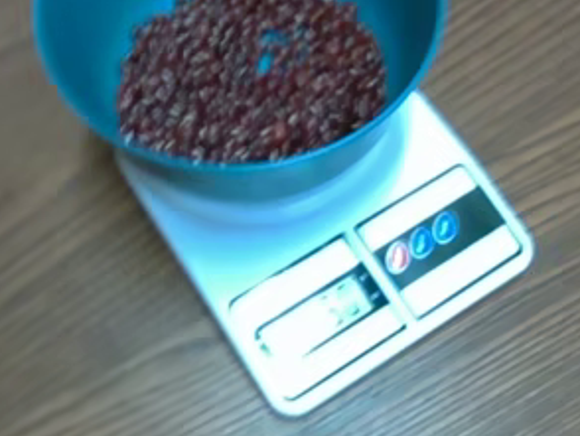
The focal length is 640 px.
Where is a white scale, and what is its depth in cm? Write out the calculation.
Location: (334, 271)
Edge pixels: (201, 293), (452, 133)
Span in the image = sqrt((452 - 201)^2 + (293 - 133)^2) = 298 px
Real span ≈ 15.3 cm
Distance = focal length * real span / span in the image = 640 * 15.3 / 298 = 32.9 cm
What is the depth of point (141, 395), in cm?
31.3
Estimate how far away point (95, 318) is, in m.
0.325
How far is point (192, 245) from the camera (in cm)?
31.2
